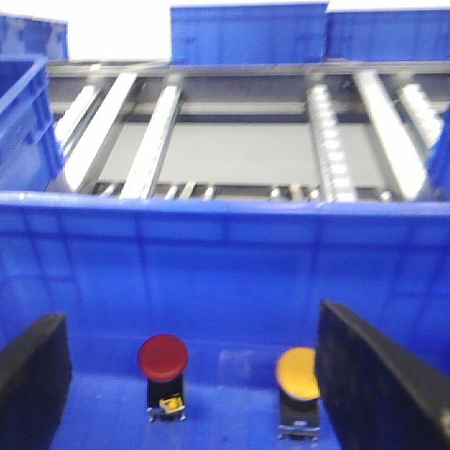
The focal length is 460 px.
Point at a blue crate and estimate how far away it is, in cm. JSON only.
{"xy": [265, 33], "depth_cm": 129.2}
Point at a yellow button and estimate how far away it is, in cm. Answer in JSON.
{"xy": [295, 369], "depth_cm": 33.4}
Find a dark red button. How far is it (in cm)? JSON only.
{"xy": [163, 353], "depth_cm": 35.6}
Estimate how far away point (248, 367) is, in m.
0.426
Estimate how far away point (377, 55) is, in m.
1.587
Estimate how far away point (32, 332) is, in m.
0.101
